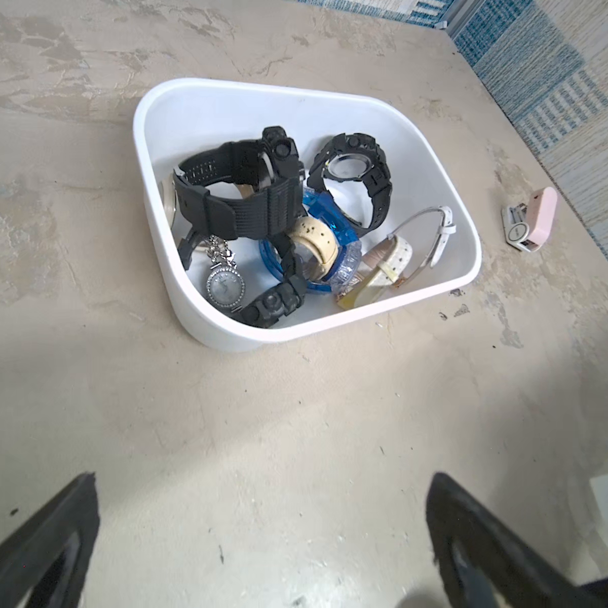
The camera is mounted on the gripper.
What's the vertical misalignment between the gripper heading and the black-strapped watch at (349, 159), seen in the wrist cam?

Up 5.4 centimetres

Where's the storage box at (194, 112) relative to you, gripper frame, all three ways?

Left 4.5 centimetres / up 8.7 centimetres / forward 18.9 centimetres

Which way to the black-strapped watch at (349, 159) from the tool tip, left or right?

Right

How far past the fingertips, in the pointing direction, is the black-strapped watch at (349, 159)?

24.1 centimetres

